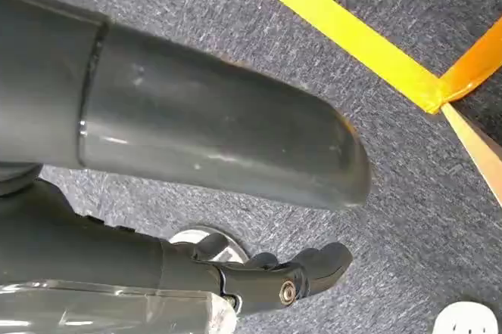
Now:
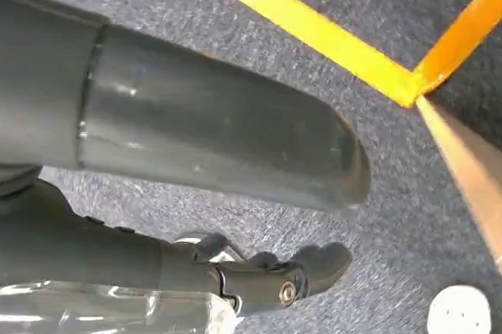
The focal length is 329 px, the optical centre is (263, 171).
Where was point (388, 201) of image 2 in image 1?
[401, 209]
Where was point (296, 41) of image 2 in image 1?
[321, 36]
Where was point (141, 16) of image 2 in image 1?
[163, 0]
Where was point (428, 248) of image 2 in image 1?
[440, 261]
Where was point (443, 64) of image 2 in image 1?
[473, 72]
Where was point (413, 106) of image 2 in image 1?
[437, 114]
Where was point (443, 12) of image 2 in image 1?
[480, 17]
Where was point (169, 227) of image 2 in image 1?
[175, 216]
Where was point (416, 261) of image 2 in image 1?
[426, 272]
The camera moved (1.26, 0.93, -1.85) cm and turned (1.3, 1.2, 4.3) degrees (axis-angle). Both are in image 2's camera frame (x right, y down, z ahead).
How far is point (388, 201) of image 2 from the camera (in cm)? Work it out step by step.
Match in image 1: (401, 209)
Lens distortion: small
With the camera's turn undone = (401, 209) rotated by (-1.3, -1.2, -4.3) degrees = (396, 206)
Shift in x = 396 - 388 = 8 px, too small to triangulate
Depth ≈ 75.9 cm
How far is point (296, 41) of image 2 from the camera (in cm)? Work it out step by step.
Match in image 1: (321, 36)
Lens distortion: small
With the camera's turn undone = (321, 36) rotated by (-1.3, -1.2, -4.3) degrees = (304, 41)
Shift in x = 304 - 296 = 8 px, too small to triangulate
Depth ≈ 71.7 cm
